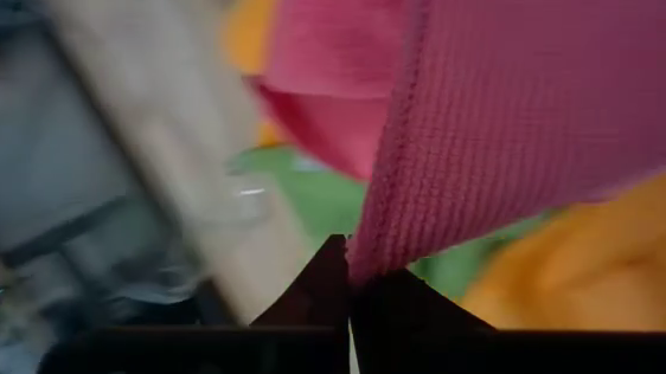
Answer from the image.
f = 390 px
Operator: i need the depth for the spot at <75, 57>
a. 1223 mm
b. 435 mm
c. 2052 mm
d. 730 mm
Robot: b
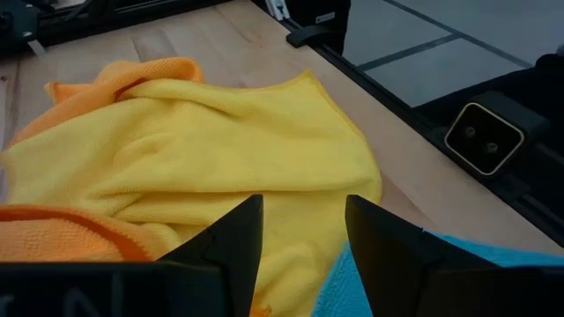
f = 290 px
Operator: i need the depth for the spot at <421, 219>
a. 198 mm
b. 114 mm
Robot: a
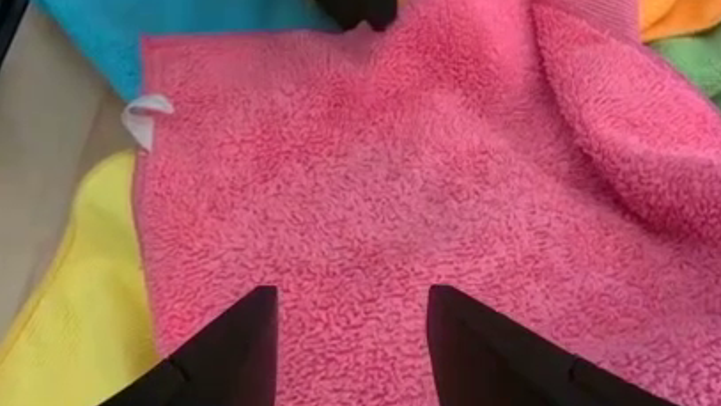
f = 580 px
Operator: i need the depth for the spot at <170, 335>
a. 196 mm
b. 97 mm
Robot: a
